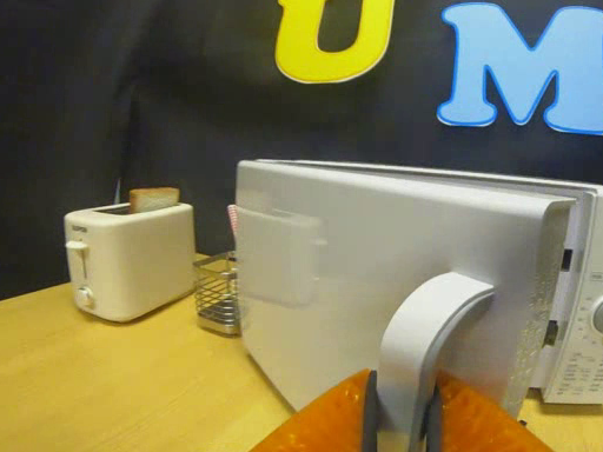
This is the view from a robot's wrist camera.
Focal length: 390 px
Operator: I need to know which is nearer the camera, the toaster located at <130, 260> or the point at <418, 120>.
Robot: the toaster located at <130, 260>
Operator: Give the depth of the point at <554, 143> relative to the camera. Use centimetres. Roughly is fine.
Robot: 53 cm
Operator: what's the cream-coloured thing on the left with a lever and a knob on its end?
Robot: it's a toaster.
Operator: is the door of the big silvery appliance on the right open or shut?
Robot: the door is open.
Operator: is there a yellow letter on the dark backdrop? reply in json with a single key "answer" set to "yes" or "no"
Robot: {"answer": "yes"}
